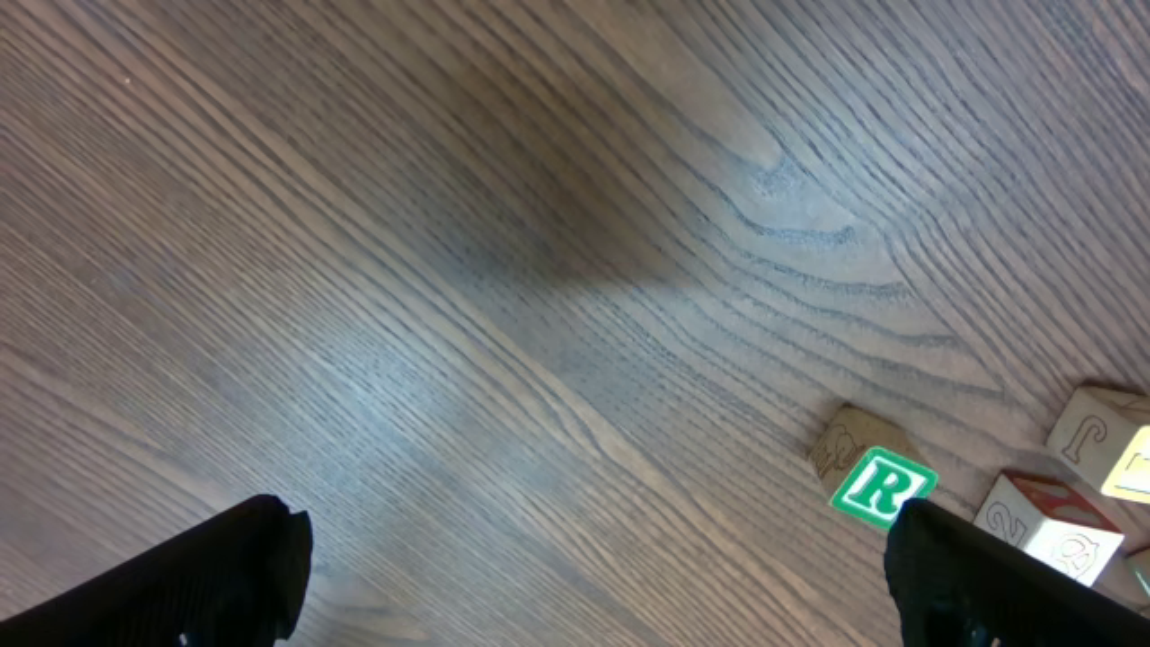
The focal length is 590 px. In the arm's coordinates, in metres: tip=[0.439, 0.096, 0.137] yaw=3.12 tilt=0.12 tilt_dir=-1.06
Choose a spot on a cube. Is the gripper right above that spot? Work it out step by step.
Cube: pixel (1035, 513)
Going straight down, the gripper lands at: (599, 285)
Error right in the image ≈ 0.171 m
Error up in the image ≈ -0.078 m
Image right, in the arm's axes = (cos(yaw), sin(yaw)) = (cos(3.12), sin(3.12)) = (-1.000, 0.022)
Image up, in the arm's axes = (-sin(yaw), cos(yaw)) = (-0.022, -1.000)
Move = error right * image right + error up * image up = 0.171 * (-1.000, 0.022) + (-0.078) * (-0.022, -1.000) = (-0.169, 0.082) m
Target = tip + move = (0.439, 0.096) + (-0.169, 0.082) = (0.270, 0.178) m
Distance to move = sqrt((-0.169)^2 + 0.082^2) = 0.188 m
Lined up (within 0.02 m)? 0.188 >= 0.02, so no
